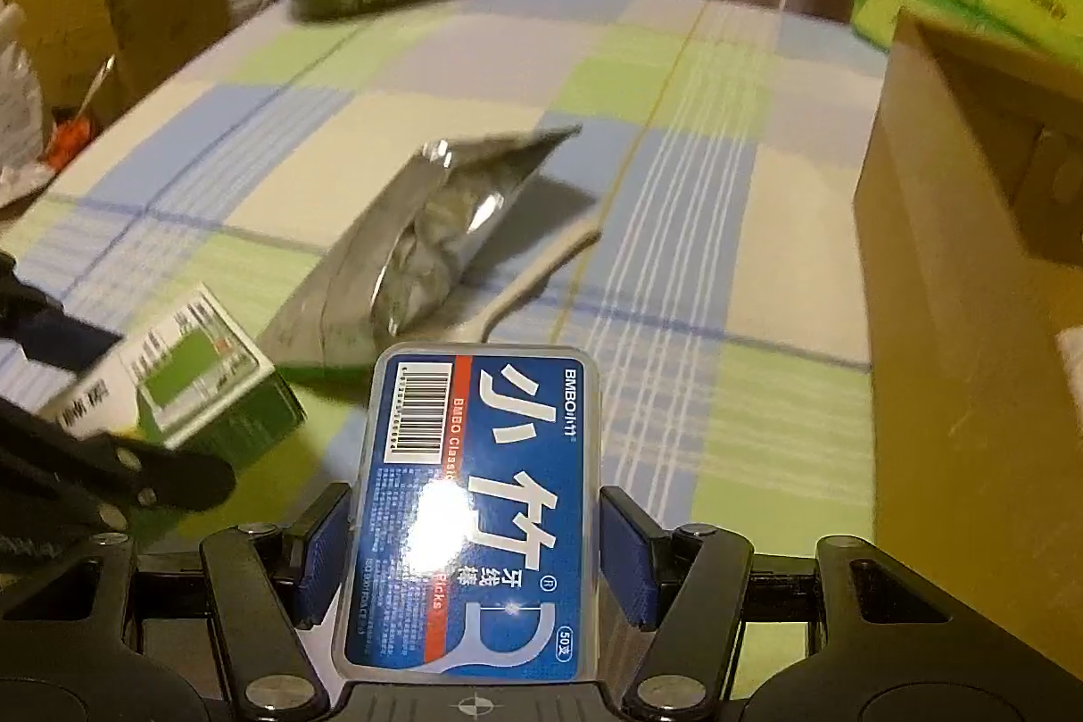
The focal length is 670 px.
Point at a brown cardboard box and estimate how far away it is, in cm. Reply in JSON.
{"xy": [994, 151], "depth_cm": 27.7}
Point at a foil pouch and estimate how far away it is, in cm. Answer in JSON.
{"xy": [399, 260], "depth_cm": 27.3}
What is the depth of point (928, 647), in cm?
5.6
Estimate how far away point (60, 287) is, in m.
0.358
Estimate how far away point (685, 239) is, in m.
0.340
